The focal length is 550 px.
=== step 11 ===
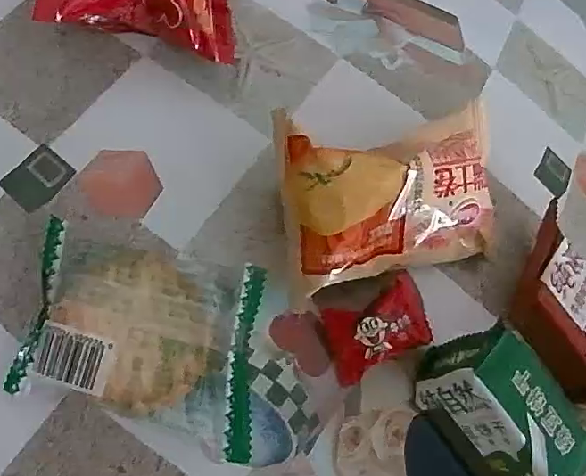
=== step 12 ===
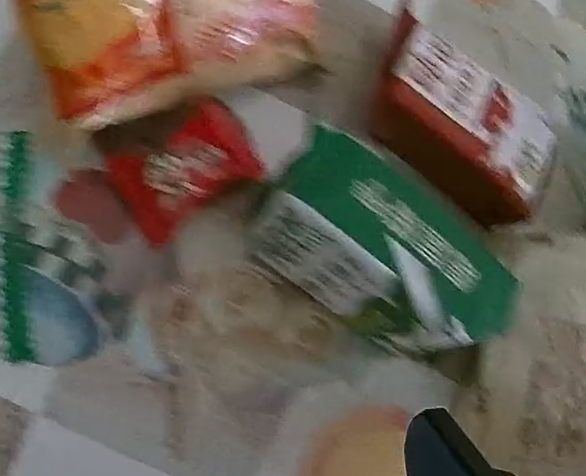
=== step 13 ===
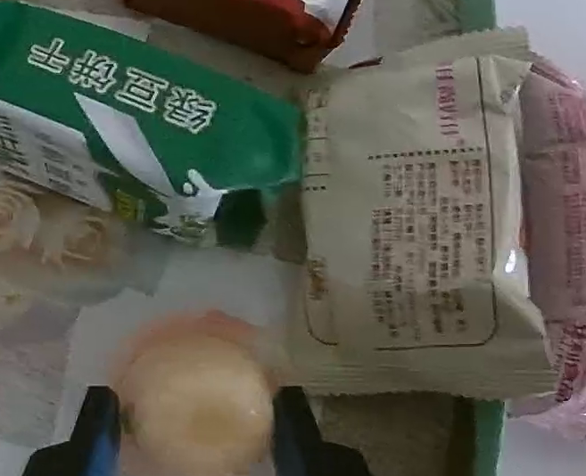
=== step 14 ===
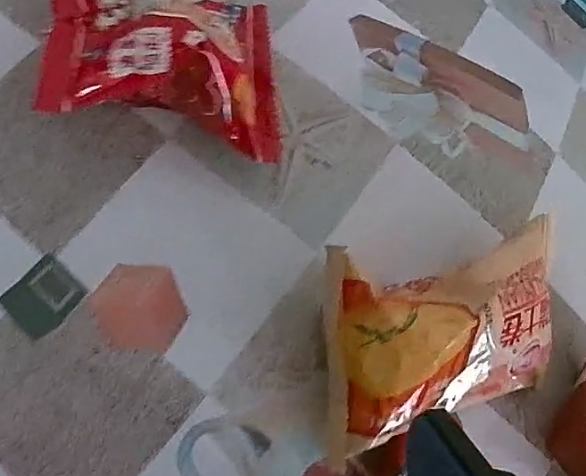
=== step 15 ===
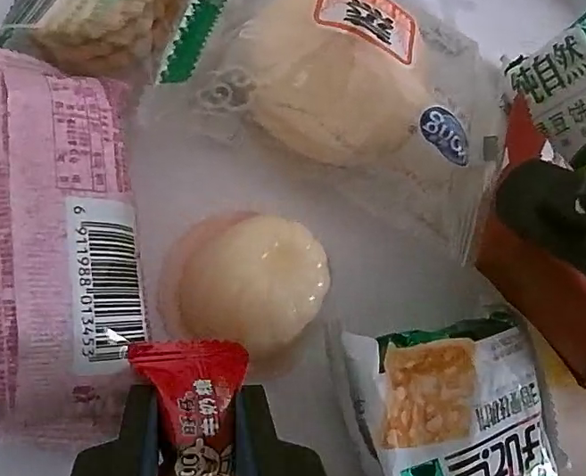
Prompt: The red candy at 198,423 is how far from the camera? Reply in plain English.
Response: Looking through the camera, the red candy at 198,423 is about 11.0 centimetres away.

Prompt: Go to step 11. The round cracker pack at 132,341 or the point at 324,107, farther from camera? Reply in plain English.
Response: Between the round cracker pack at 132,341 and the point at 324,107, the more distant from the lens is the point at 324,107.

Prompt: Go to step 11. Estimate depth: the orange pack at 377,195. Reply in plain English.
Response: From where the picture was taken, the orange pack at 377,195 is about 18.2 centimetres away.

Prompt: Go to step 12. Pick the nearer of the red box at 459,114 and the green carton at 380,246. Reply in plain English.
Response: Looking at the red box at 459,114 and the green carton at 380,246, what sits nearer the lens is the green carton.

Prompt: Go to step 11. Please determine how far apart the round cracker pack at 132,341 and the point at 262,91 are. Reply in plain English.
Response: The distance from the round cracker pack at 132,341 to the point at 262,91 is 12.3 centimetres.

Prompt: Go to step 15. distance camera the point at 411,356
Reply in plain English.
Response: The camera is separated from the point at 411,356 by 13.8 centimetres.

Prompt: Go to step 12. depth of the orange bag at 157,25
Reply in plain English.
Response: Seen from the camera, the orange bag at 157,25 lies at a depth of 13.7 centimetres.

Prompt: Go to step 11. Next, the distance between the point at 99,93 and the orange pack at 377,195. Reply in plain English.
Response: The orange pack at 377,195 lies at a distance from the point at 99,93 of about 11.8 centimetres.

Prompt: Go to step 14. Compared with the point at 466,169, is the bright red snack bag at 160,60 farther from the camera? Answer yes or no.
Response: No.

